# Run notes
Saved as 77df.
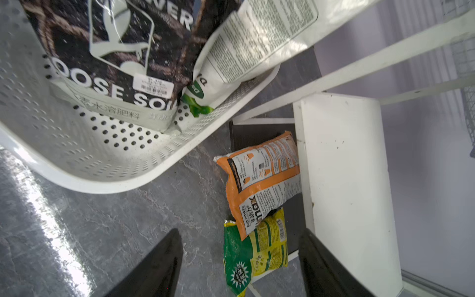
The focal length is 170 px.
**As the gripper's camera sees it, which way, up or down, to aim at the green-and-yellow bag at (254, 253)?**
down

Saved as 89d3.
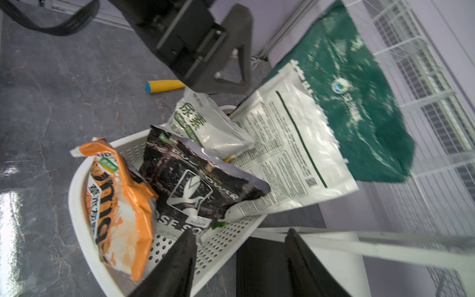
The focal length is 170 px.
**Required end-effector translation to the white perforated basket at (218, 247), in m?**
left: 0.038, down: 0.206 and forward: 0.131

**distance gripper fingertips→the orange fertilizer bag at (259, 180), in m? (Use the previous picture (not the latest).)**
0.195

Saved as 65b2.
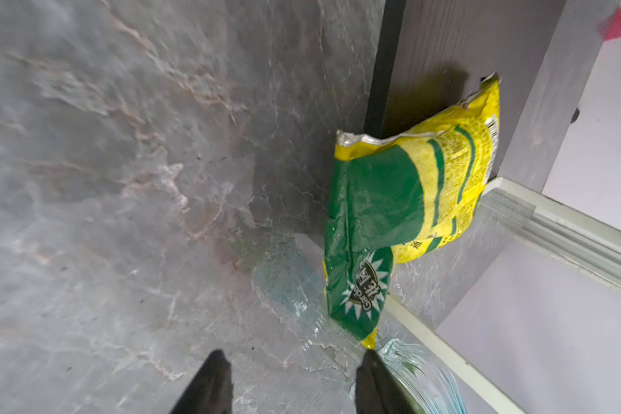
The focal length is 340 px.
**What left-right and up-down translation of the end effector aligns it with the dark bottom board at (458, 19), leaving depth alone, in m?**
right: 0.087 and up: 0.079

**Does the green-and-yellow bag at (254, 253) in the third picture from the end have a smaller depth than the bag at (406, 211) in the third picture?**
no

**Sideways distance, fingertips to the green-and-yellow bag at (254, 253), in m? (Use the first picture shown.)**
right: 0.025

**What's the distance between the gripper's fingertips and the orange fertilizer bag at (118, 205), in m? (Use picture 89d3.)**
0.161

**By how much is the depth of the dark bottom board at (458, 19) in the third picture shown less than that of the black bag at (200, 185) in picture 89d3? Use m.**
0.077

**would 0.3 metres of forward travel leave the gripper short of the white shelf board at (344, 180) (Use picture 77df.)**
no

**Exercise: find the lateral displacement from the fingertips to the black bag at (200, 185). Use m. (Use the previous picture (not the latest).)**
left: 0.061

